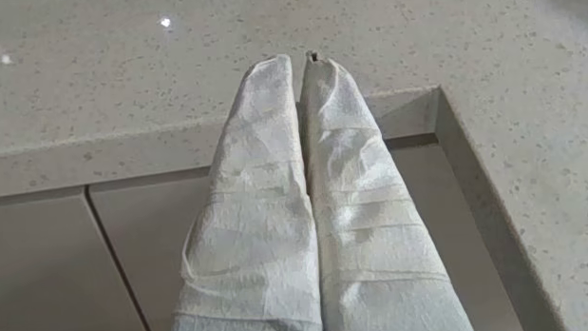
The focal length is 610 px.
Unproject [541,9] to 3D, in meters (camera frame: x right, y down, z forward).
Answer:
(0.156, -0.100, 0.397)

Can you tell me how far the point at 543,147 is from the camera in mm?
327

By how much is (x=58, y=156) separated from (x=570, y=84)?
0.288m

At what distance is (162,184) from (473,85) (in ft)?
0.620

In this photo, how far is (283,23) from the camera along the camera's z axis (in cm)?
39.8

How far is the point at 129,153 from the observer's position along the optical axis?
33.5 cm

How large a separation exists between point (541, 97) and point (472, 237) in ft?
0.282

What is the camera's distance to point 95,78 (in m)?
0.369

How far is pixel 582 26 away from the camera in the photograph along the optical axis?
1.265ft

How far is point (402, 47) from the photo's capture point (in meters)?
0.379

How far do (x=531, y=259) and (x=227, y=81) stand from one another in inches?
7.36

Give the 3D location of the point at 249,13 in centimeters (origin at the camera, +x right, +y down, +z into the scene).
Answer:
(-3.1, -10.3, 40.7)

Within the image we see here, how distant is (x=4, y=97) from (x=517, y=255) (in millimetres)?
299

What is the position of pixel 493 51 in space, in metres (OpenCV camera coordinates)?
(0.118, -0.068, 0.373)

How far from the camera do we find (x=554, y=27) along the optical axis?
38.5 cm

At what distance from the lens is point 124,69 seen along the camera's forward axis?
37.2 cm

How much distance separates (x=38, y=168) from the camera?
0.333 m

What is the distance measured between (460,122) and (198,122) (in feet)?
0.465
